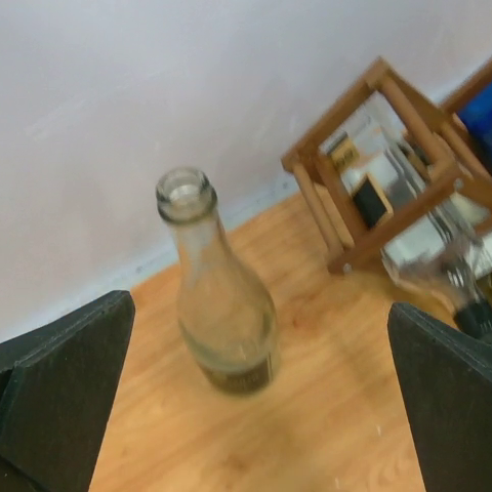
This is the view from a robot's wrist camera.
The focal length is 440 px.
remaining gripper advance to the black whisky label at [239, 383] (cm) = 8
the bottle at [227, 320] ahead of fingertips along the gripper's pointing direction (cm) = 9
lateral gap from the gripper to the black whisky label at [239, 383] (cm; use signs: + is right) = -2
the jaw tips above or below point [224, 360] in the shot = above
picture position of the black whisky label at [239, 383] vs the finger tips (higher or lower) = lower
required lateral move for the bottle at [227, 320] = left
